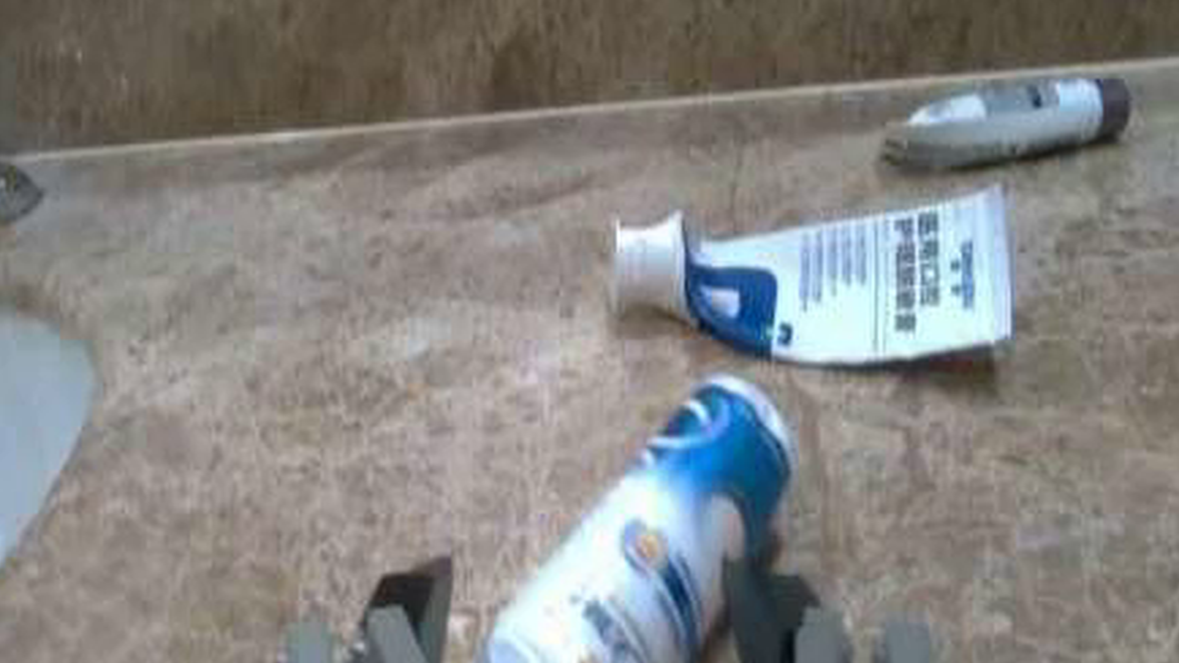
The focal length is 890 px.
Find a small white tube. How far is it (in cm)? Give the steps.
Location: (1009, 126)
Edges: (883, 144), (1128, 98)
Apparent size = sqrt((1128 - 883)^2 + (144 - 98)^2) = 249 px
Actual size: about 10.8 cm
Distance from the camera = focal length * actual size / apparent size = 890 * 10.8 / 249 = 38.6 cm
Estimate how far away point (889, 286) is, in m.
0.327
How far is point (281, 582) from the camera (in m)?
0.286
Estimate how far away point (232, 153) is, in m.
0.556
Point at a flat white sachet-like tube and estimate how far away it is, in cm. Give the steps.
Location: (824, 283)
Edges: (618, 302), (1011, 270)
Apparent size = sqrt((1011 - 618)^2 + (302 - 270)^2) = 394 px
Actual size: about 14.0 cm
Distance from the camera = focal length * actual size / apparent size = 890 * 14.0 / 394 = 31.6 cm
